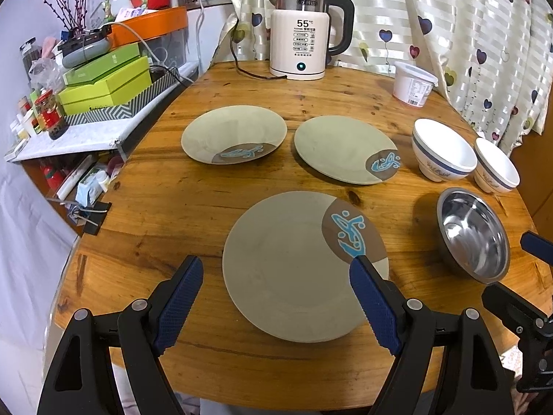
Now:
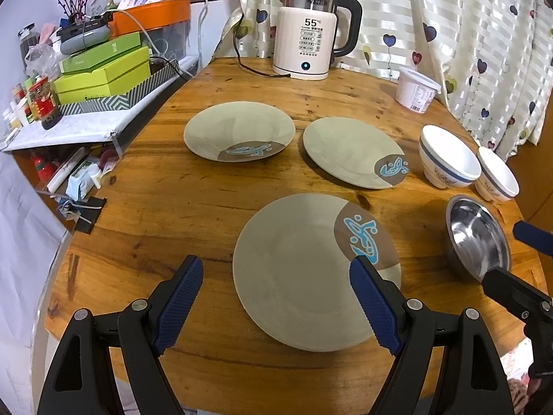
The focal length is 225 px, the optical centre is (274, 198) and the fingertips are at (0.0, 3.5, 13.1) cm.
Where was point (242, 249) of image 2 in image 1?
[231, 246]
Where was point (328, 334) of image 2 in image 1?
[312, 325]
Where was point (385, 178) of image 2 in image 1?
[376, 173]
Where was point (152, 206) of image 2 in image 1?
[152, 208]
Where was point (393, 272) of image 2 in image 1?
[381, 266]
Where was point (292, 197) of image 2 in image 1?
[281, 195]
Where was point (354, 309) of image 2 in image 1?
[340, 302]
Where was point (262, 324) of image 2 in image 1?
[249, 316]
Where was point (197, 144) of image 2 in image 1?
[193, 149]
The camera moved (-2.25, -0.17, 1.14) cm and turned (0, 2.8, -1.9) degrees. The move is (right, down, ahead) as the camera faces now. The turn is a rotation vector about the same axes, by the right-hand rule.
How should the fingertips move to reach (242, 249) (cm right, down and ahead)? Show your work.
Same point in image 1: (231, 246)
Lens distortion: small
Without the rotation = (231, 246) rotated by (0, -2.8, 1.9) degrees = (218, 245)
Parallax in x = 218 − 242 = -24 px
Pixels from centre = 218 − 274 = -56 px
Depth = (focal length × move right − pixels from centre × move ahead) / parallax = (225 × (-2.25) − (-56) × 1.14) / (-24) = (-506.25 − (-63.84)) / (-24) = -442.41 / (-24) = 18.4 cm
Right of the camera = (x − centre x) × depth / focal length = (242 − 274) × 18.4 / 225 = -2.6 cm
Down from the camera = (y − centre y) × depth / focal length = (249 − 198) × 18.4 / 225 = 4.2 cm
Offset = (right, down, depth) − fingertips = (-2.6, 4.2, 18.4) − (0.0, 3.5, 13.1) = (-2.6, 0.7, 5.3) cm
Is that point where the fingertips would close? no
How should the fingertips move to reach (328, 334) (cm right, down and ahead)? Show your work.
Same point in image 1: (312, 325)
Lens distortion: too large to triangulate
Estimated depth ≈ 14.4 cm
Right of the camera ≈ 4.1 cm
Down from the camera ≈ 10.2 cm
Offset = (right, down, depth) − fingertips = (4.1, 10.2, 14.4) − (0.0, 3.5, 13.1) = (4.1, 6.7, 1.3) cm
Is that point where the fingertips would close? no
